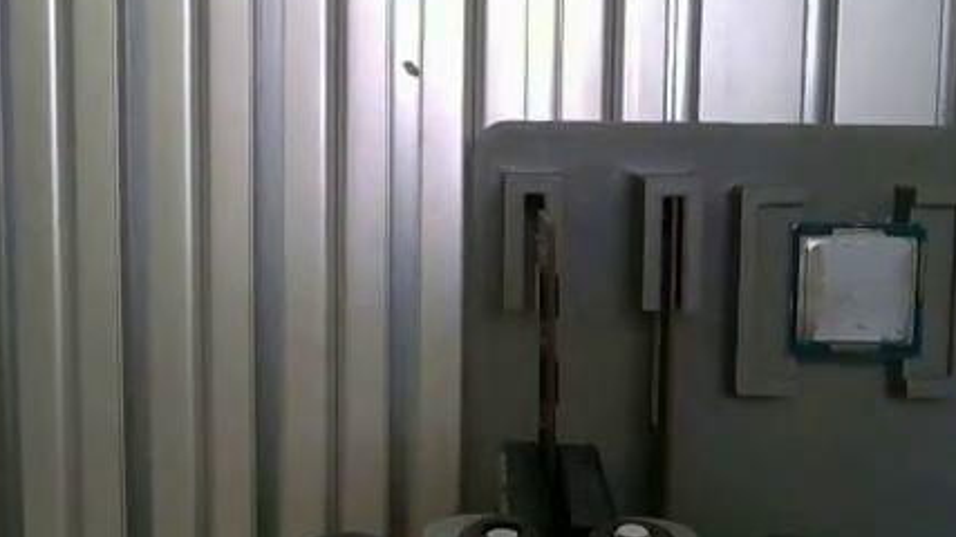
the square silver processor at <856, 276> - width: 1.3 inches
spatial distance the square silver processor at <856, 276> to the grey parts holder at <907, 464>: 2.4 inches
